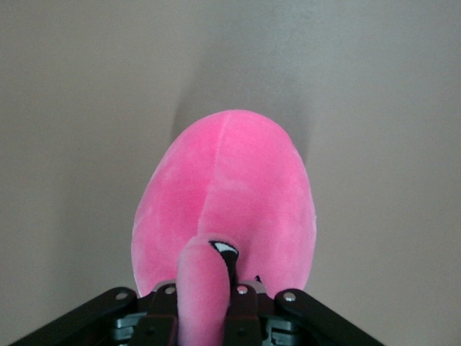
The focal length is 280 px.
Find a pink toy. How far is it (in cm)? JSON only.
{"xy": [227, 191], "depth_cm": 17.0}
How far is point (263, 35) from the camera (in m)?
0.29
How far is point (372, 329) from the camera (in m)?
0.35
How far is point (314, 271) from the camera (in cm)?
34.2
